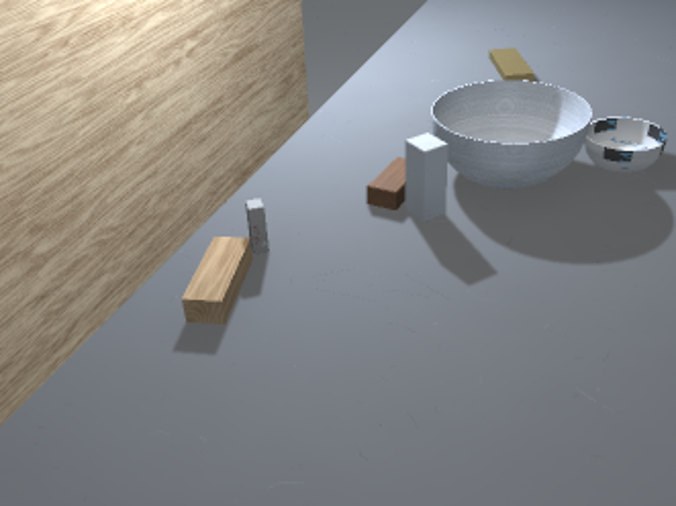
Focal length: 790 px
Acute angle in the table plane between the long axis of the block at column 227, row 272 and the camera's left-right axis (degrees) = 81 deg
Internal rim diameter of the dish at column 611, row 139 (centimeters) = 8.1 cm
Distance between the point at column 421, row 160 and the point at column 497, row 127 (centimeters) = 19.4 cm
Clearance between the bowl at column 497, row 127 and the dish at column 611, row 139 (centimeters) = 1.6 cm
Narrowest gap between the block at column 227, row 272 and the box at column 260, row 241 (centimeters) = 0.8 cm
